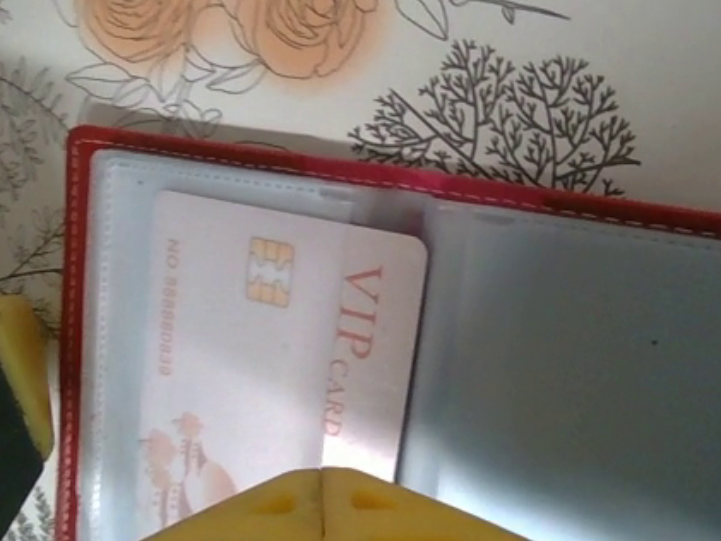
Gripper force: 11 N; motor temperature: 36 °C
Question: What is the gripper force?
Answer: 11 N

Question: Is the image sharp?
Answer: No, it is somewhat soft and grainy.

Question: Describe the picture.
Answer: An open red holder with clear plastic sleeves holds a pale card, lying on a surface printed with flowers and branches, with yellow gripper parts at the edge.

Question: Which is the more distant of the pale credit card seen at x=259, y=350 and the spot at x=709, y=127? Use a full sentence.
Answer: In this photo, of the pale credit card seen at x=259, y=350 and the spot at x=709, y=127, the more distant one is the pale credit card seen at x=259, y=350.

Question: At what distance from the camera does the spot at x=658, y=120 appear? Use a full sentence.
Answer: The distance from the camera to the spot at x=658, y=120 comes out to 9.7 cm.

Question: From the camera, how far is the red card holder seen at x=480, y=206? Use a full sentence.
Answer: The red card holder seen at x=480, y=206 sits 10.9 cm from the camera.

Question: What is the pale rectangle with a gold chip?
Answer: a VIP card

